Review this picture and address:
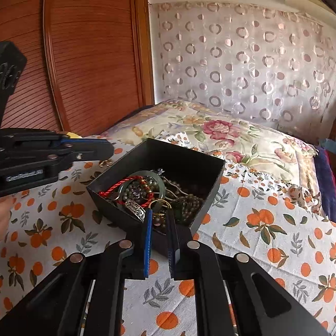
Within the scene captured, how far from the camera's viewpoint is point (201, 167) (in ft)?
0.701

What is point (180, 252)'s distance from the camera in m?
0.074

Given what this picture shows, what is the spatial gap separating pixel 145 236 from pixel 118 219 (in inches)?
3.58

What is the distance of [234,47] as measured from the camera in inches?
51.00

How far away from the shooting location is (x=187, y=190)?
8.85 inches

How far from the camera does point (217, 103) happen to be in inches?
72.35

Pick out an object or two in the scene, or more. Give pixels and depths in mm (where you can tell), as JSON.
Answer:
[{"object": "black box", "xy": [213, 178]}, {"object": "gold ring", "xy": [157, 202]}, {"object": "orange-print cloth", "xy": [275, 232], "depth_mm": 166}]

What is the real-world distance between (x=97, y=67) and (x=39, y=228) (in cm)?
97.7

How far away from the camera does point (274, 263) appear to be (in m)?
0.134

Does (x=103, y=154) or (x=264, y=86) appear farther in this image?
(x=264, y=86)

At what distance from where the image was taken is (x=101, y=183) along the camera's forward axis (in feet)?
0.611

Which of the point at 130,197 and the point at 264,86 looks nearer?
the point at 130,197

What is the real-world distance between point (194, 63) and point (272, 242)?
2.069 metres

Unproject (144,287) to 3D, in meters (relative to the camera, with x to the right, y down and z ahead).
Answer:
(-0.022, 0.123, 0.128)

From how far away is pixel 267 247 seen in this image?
0.152 meters

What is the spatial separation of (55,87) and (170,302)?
94.6 cm

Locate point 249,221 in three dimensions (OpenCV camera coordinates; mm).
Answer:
(112, 71, 186)

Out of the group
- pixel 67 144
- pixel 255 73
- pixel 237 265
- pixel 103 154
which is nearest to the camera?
pixel 237 265
